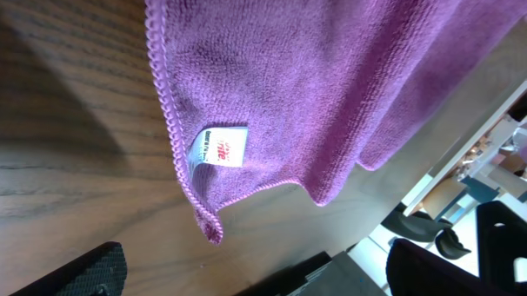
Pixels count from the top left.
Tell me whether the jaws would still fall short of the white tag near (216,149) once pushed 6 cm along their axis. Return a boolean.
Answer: false
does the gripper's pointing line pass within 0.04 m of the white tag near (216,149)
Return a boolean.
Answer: true
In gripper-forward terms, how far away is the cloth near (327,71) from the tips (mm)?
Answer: 80 mm.
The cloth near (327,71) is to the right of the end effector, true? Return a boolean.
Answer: true
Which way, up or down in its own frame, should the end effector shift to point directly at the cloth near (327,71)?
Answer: Up.
